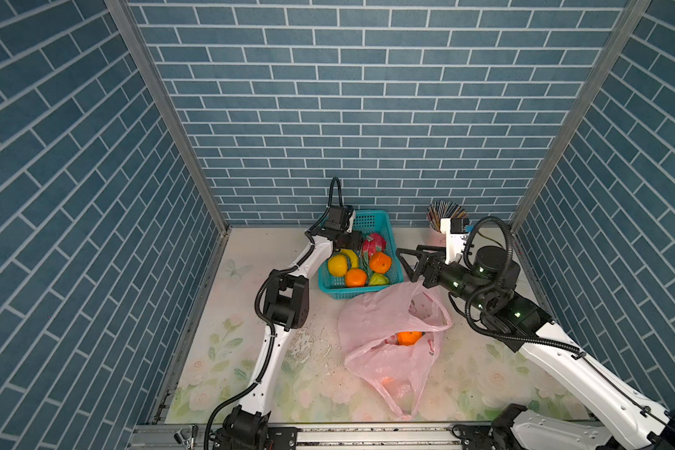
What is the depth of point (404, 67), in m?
0.818
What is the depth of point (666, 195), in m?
0.660
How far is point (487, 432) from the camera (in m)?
0.768
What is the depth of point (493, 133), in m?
0.966
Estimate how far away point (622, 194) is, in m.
0.764
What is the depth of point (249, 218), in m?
1.251
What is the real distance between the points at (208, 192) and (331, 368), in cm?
75.6
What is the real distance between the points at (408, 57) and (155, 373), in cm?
110.4
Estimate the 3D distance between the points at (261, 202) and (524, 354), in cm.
101.1
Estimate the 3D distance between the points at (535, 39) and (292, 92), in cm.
65.0
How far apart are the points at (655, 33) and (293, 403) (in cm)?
124.1
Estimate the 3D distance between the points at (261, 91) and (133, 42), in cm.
30.7
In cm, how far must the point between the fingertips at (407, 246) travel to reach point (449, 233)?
10.8
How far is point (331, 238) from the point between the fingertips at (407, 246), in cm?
25.1
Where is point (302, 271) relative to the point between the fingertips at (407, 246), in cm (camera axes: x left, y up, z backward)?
24.2, -5.8, -4.7
